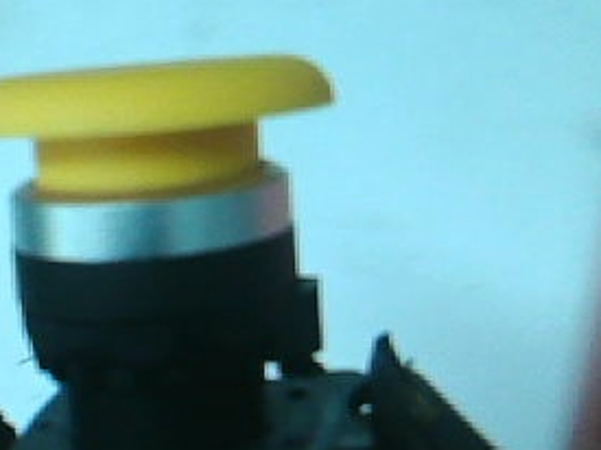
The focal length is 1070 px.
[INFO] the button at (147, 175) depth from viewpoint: 0.100 metres
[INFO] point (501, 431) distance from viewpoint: 0.307 metres
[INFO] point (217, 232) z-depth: 0.098 metres
